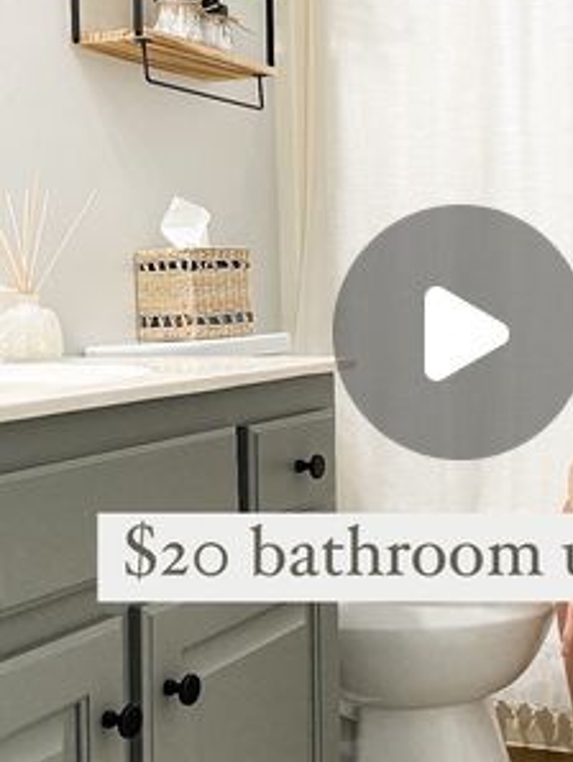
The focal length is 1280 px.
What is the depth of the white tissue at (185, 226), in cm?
212.9
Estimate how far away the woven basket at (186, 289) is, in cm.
202.9
